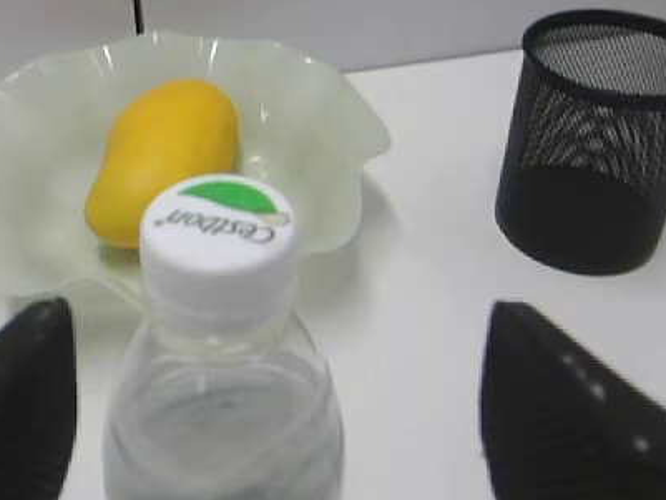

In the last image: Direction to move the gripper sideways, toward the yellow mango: left.
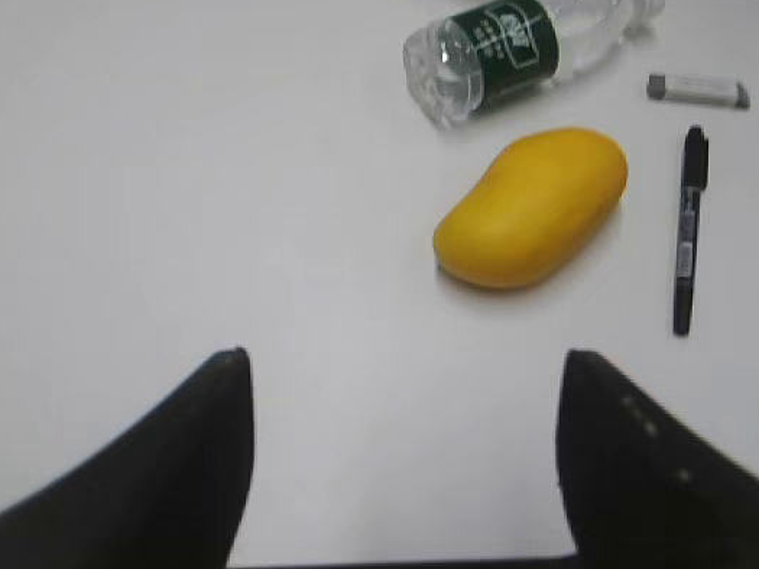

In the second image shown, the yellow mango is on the right.
